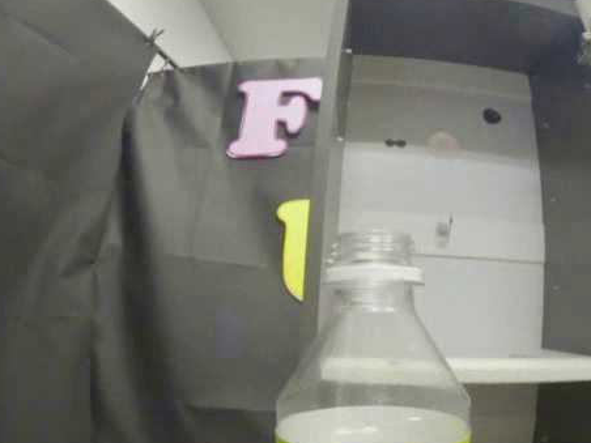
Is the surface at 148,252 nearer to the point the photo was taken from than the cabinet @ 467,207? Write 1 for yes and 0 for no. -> 0
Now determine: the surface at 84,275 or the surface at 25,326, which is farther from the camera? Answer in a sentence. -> That's the surface at 84,275.
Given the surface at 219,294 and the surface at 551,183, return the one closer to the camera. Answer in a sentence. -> It's the surface at 551,183.
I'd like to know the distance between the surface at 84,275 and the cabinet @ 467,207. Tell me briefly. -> About 37.1 in, straight-line.
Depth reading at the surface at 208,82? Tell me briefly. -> Somewhere near 55.6 in.
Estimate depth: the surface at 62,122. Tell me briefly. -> About 39.9 in.
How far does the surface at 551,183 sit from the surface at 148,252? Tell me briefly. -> Around 38.5 in.
